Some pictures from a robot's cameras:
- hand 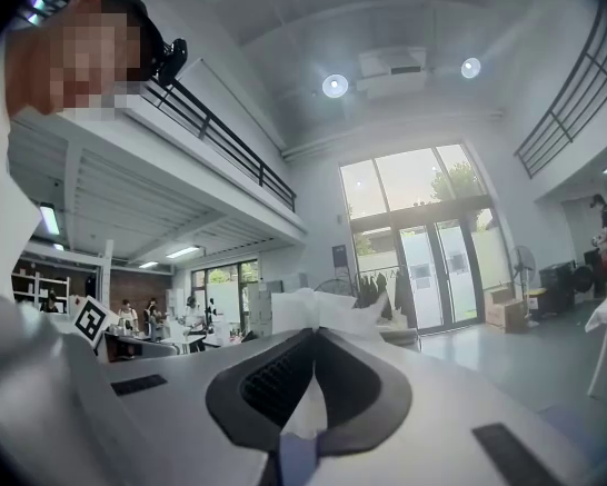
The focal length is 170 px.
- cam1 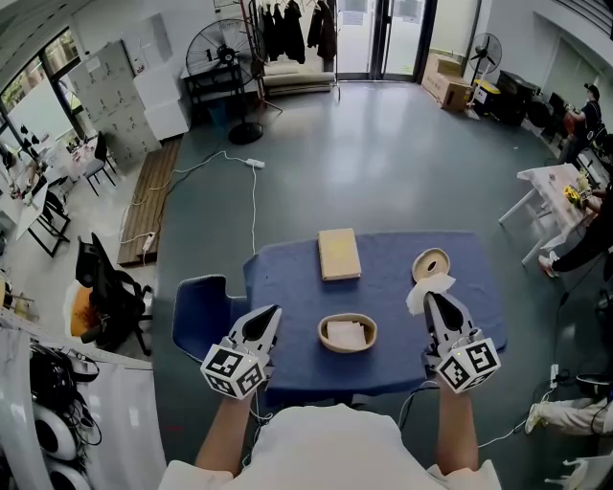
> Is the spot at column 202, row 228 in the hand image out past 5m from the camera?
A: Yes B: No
B
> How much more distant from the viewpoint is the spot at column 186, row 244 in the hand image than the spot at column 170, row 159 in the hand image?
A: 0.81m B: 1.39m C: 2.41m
C
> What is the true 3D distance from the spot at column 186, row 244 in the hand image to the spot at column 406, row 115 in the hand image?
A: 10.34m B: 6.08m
B
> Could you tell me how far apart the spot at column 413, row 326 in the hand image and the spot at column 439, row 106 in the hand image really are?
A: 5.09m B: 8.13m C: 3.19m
A
